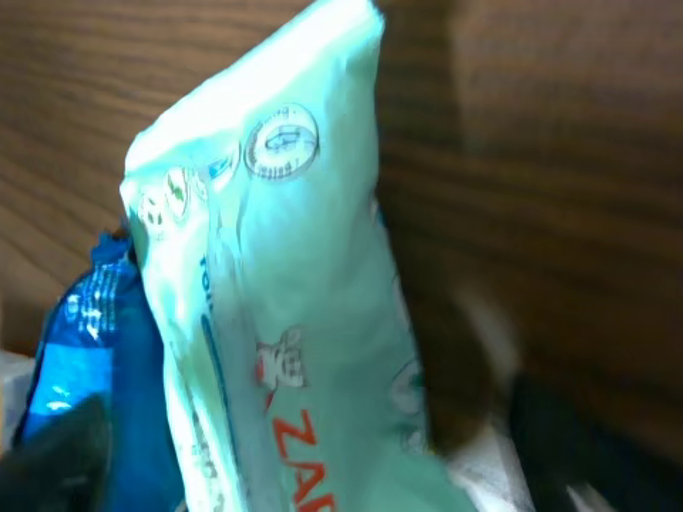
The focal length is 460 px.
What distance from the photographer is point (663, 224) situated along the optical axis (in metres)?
0.089

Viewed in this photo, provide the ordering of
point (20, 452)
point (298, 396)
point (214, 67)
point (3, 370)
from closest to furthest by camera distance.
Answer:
point (20, 452), point (298, 396), point (214, 67), point (3, 370)

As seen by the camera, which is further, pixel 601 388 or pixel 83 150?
pixel 83 150

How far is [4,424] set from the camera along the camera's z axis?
14.6 cm

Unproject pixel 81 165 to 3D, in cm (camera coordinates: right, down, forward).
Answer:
(-9.4, -3.3, 15.8)

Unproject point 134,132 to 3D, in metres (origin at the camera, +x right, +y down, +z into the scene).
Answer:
(-0.068, -0.041, 0.146)

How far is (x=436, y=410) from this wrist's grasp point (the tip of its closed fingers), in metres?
0.034

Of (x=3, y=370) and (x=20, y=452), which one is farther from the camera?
(x=3, y=370)

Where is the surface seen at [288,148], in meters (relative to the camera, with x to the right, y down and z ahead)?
(-0.010, -0.019, 0.082)

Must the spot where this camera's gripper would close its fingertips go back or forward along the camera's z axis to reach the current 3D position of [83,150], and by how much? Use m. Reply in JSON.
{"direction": "forward", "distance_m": 0.063}

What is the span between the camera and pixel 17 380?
0.152 meters

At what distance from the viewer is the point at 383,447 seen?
90 millimetres

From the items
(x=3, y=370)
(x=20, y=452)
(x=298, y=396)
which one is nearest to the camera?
(x=20, y=452)

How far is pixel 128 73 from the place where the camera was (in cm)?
14.5

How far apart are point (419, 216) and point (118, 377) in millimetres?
80

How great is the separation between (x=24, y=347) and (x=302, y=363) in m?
0.159

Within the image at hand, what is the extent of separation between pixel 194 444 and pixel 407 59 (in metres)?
0.097

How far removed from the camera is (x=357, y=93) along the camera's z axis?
8.4 centimetres

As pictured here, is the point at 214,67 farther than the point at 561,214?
Yes

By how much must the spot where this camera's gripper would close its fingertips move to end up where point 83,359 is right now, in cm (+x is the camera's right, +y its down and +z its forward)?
(-5.2, -1.0, 1.0)

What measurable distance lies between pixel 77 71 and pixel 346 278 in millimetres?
138

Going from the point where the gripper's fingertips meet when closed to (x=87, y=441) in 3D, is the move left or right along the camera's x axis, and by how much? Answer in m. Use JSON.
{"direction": "left", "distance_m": 0.031}

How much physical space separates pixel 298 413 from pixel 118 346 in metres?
0.050

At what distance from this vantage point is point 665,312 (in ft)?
0.295

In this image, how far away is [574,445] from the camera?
68 mm

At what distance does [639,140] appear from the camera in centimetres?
9.0
